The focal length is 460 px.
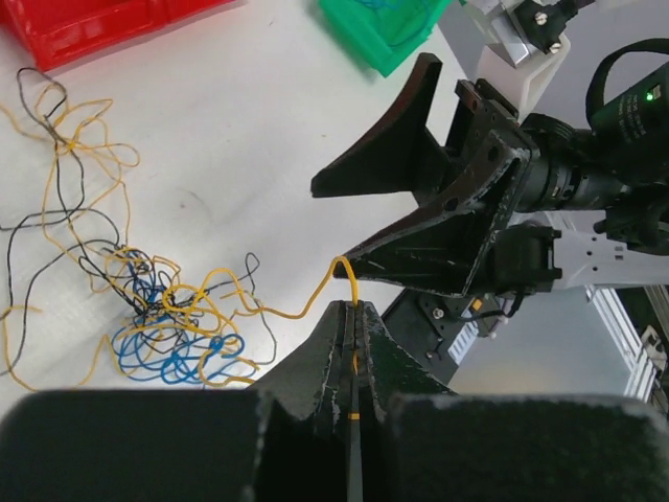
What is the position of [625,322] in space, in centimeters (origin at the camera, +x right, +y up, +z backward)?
(57.6, -14.2, -85.7)

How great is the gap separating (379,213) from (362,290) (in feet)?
0.324

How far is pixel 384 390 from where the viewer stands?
0.242 feet

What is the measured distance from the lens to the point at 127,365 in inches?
15.09

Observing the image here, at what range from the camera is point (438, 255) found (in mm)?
260

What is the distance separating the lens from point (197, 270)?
1.402 ft

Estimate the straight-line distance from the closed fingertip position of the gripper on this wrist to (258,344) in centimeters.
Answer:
31.9

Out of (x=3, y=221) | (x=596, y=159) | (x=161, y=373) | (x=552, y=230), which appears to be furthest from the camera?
(x=552, y=230)

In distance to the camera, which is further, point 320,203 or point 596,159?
point 320,203

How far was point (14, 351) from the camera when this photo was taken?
0.345m

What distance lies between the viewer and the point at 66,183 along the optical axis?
0.380m

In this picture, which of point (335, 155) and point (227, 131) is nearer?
point (227, 131)

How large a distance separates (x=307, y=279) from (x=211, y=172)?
0.146 meters

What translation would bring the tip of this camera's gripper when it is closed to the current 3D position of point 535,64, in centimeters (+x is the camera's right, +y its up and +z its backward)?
(9.7, 11.6, -7.9)

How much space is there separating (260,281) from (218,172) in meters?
0.115

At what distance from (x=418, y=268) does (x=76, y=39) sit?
32.6cm

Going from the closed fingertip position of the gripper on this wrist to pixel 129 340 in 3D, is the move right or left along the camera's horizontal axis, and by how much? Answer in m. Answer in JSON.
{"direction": "left", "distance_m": 0.178}

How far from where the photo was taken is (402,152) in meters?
0.316

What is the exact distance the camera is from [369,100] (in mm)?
579

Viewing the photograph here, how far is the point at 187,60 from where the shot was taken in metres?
0.454

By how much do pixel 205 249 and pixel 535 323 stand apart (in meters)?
0.523

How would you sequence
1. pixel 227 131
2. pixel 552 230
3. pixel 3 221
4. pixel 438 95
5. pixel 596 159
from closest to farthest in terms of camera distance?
pixel 596 159 → pixel 3 221 → pixel 227 131 → pixel 552 230 → pixel 438 95

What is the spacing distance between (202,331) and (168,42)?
27.8 centimetres

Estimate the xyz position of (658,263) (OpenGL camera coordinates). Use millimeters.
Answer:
(333, -12, -444)

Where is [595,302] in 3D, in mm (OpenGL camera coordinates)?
(480, -95, -804)

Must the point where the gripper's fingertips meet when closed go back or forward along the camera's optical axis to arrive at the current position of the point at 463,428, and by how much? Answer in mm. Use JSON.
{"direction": "back", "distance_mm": 118}

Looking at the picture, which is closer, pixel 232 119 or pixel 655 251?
pixel 655 251
